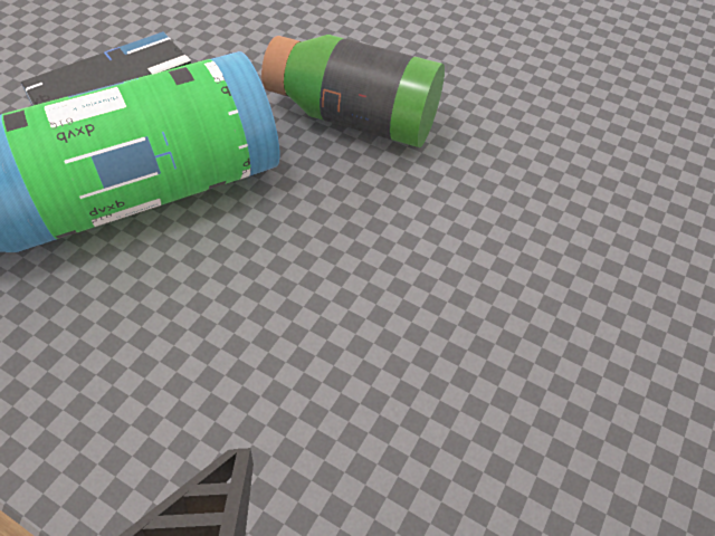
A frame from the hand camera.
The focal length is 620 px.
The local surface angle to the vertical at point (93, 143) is 53 deg.
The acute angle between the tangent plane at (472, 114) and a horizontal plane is 0 deg.
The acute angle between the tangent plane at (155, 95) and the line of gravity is 80 deg.
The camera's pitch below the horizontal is 53 deg.
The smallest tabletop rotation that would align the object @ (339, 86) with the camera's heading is 71 deg.
